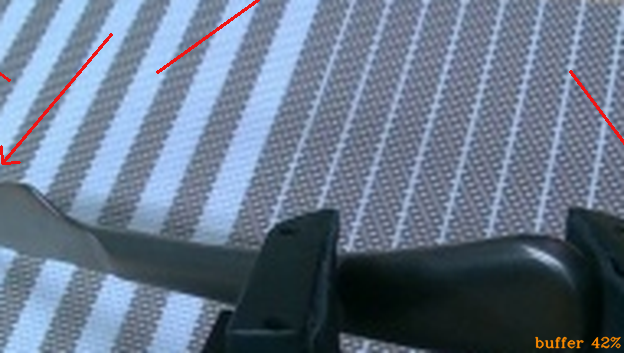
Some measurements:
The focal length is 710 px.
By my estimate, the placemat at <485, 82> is 219 mm from the camera.
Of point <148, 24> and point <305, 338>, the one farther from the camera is point <148, 24>.
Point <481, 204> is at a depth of 200 mm.
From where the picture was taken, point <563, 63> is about 215 mm away.
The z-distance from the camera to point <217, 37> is 256 mm.
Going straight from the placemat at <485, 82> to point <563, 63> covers 25 mm.
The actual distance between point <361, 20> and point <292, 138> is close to 49 mm.
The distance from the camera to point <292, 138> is 228 mm.
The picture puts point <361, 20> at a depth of 243 mm.
